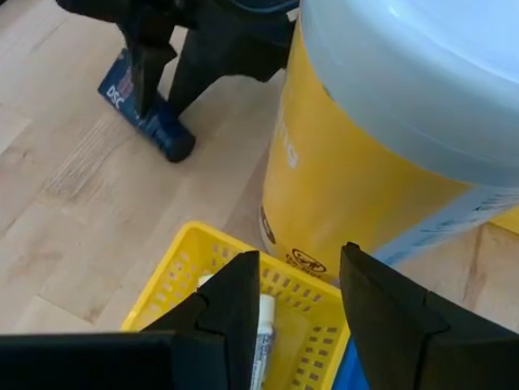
**Question:** How far to the left or right of where the gripper is pointing is the yellow basket at (311, 328)? Measure in cm. Tell me briefly.
**Answer:** Approximately 2.1 centimeters to the right.

**Question:** Compute the left/right, up/down and forward/back components of the move to the white cap at (267, 301), in the hand frame. Measure in cm. Reply in plain English.
**Answer:** About 0.8 centimeters to the left, 9.0 centimeters down and 10.0 centimeters forward.

**Question:** How much approach distance remains between the fingertips and the yellow basket at (311, 328)? Measure in cm. Tell me briefly.
**Answer:** Still 9.9 centimeters.

